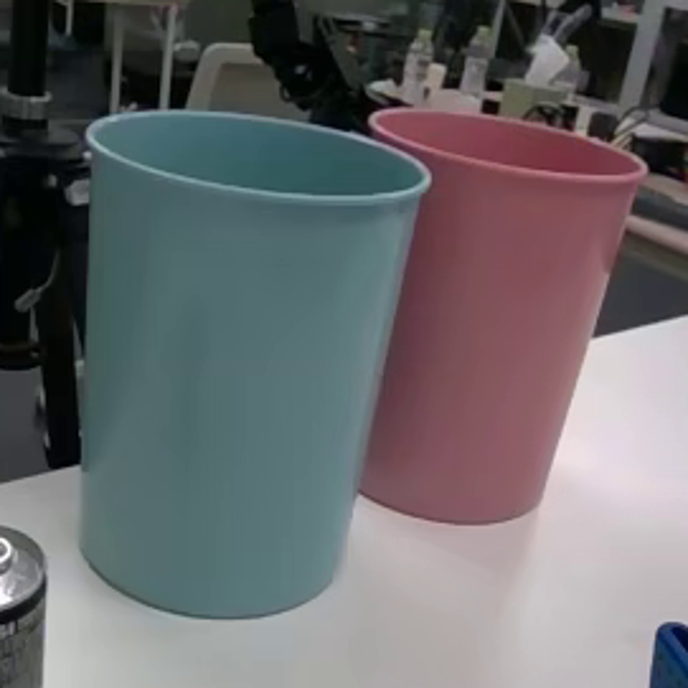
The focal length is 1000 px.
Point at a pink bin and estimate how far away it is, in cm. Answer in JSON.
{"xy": [509, 265], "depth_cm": 53.8}
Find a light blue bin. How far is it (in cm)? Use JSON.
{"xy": [239, 328], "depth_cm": 42.9}
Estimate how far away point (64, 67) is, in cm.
633.6
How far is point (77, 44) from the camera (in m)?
6.503
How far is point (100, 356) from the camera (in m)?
0.473
